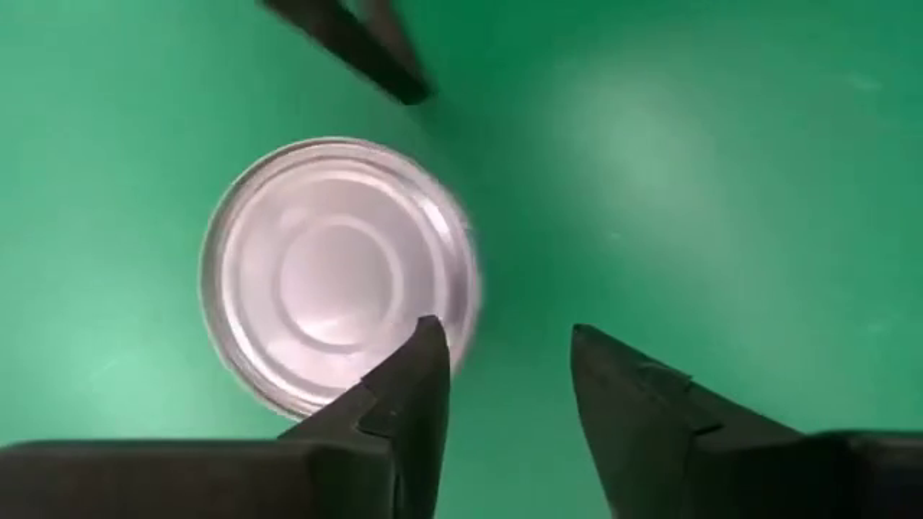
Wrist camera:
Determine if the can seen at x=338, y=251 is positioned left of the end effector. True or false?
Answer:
true
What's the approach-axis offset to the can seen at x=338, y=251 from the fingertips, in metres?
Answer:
0.042 m along the approach axis.
